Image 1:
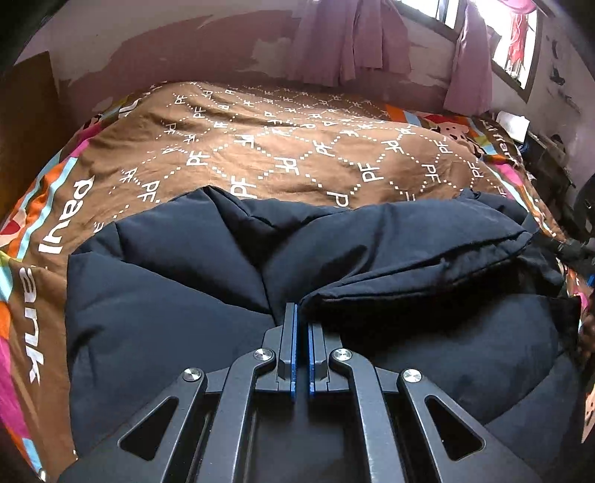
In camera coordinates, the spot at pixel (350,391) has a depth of 0.060m.
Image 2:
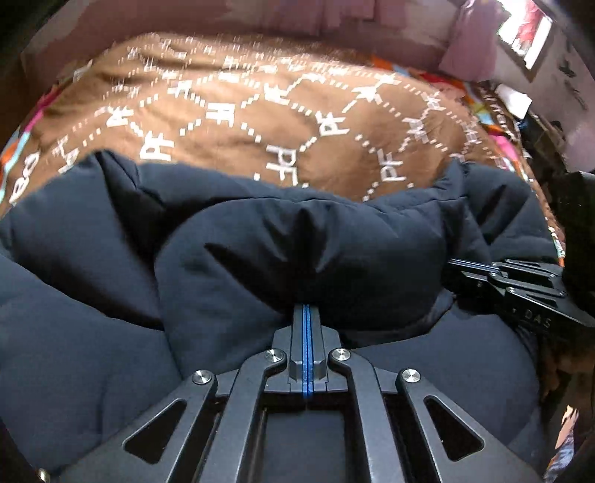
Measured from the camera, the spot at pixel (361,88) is 0.209m away.
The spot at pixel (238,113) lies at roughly 0.168m from the camera.
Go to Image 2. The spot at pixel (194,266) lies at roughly 0.084m from the camera.
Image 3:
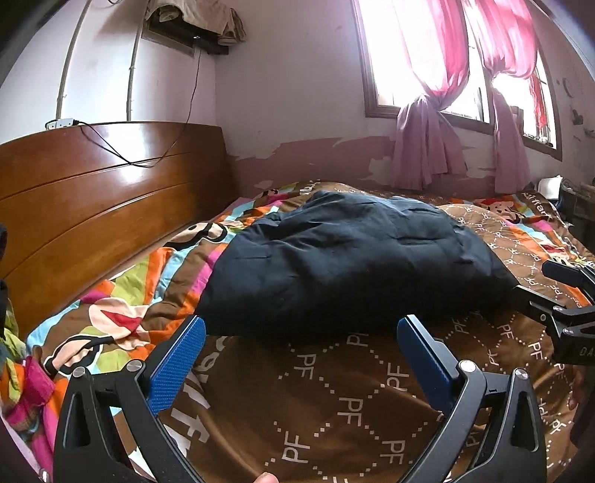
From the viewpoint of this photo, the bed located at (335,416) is 0.174m away.
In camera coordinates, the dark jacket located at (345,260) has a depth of 0.255m.
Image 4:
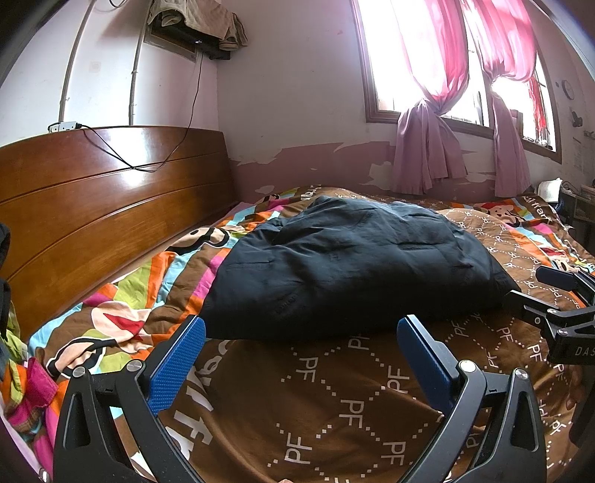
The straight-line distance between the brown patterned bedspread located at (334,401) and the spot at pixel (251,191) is 1.363m.
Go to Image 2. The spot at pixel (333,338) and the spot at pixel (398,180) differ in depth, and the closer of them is the spot at pixel (333,338).
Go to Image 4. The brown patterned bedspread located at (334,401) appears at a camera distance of 0.190m.
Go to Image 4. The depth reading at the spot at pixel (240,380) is 0.230m.
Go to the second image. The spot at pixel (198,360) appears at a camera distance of 0.078m.
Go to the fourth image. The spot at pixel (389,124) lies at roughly 1.112m from the camera.
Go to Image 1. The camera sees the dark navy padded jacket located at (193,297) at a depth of 0.106m.
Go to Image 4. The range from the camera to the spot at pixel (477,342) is 0.224m.
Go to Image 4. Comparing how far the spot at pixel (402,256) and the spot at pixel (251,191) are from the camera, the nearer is the spot at pixel (402,256).
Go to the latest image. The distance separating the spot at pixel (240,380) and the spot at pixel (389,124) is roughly 1.361m.
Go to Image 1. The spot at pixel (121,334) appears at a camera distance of 0.078m.
